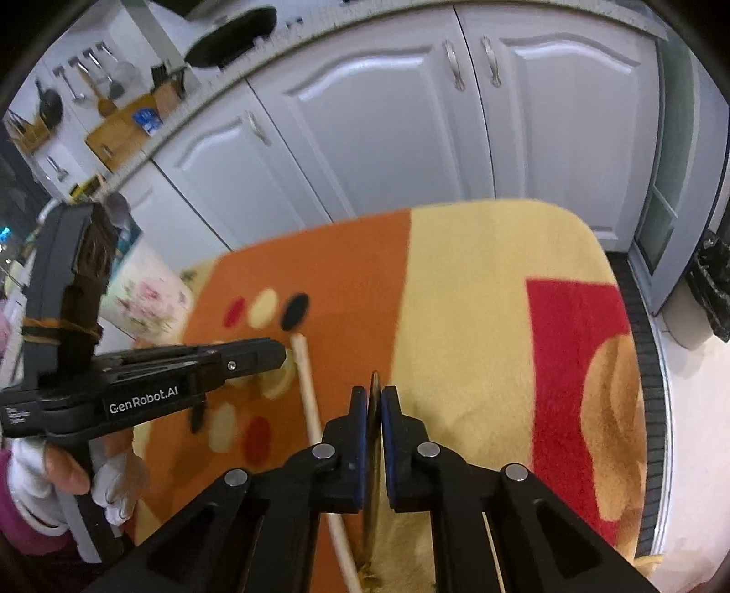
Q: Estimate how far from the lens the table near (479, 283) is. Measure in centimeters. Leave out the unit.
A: 17.3
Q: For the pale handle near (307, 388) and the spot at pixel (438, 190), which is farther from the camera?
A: spot at pixel (438, 190)
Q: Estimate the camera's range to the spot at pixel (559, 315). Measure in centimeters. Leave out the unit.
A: 14.0
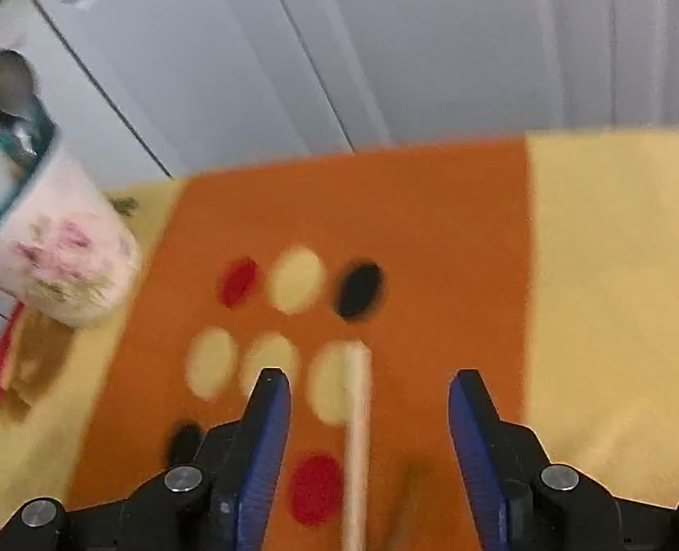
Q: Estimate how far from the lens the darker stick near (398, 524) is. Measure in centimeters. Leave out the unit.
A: 18.5
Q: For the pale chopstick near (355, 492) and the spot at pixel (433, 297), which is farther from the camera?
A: spot at pixel (433, 297)
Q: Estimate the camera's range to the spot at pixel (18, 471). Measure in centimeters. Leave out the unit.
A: 28.0
